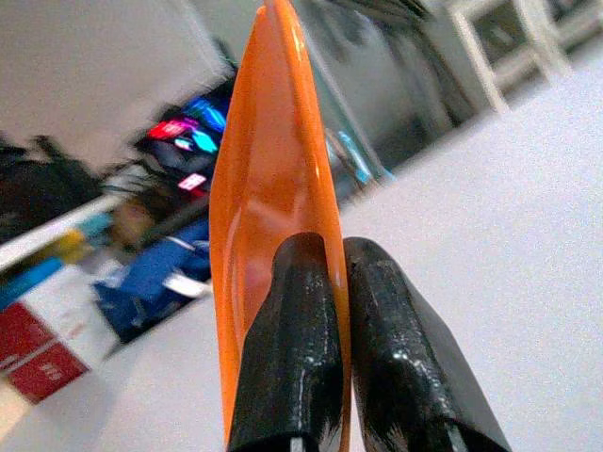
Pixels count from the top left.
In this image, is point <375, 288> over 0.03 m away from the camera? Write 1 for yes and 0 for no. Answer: 1
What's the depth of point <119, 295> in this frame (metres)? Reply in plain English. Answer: Its depth is about 0.812 m.
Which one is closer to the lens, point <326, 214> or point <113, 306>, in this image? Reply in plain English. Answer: Point <326, 214> sits closer.
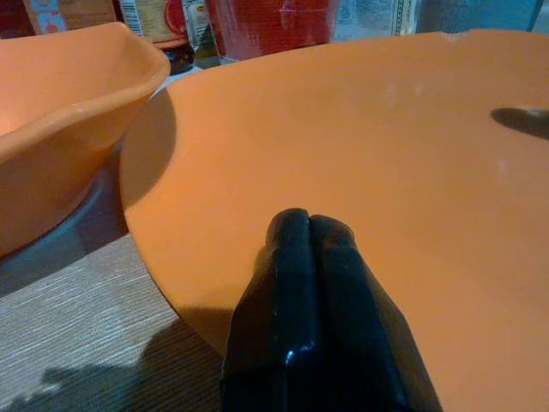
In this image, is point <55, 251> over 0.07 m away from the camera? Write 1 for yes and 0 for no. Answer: 1
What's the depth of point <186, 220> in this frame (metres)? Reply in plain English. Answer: Its depth is about 0.126 m.
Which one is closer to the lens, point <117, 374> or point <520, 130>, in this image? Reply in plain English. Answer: Point <117, 374> sits closer.
